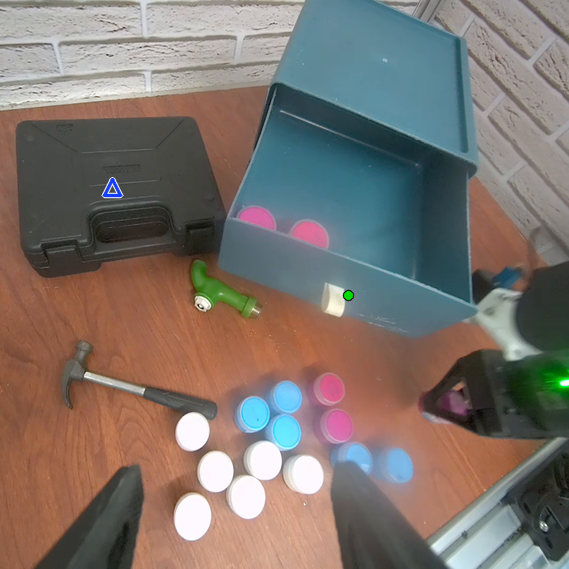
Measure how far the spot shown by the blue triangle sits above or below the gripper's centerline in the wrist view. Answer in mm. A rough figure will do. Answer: Should be 20 millimeters up.
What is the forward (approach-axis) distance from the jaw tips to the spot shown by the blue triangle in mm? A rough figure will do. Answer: About 336 millimeters along the axis.
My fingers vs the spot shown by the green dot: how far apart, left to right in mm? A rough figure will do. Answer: Best guess: 82 millimeters to the right.
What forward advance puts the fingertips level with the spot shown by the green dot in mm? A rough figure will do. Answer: 152 millimeters along the approach axis.
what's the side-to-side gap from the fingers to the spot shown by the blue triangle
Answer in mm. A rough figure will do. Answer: I'd say 154 millimeters to the left.
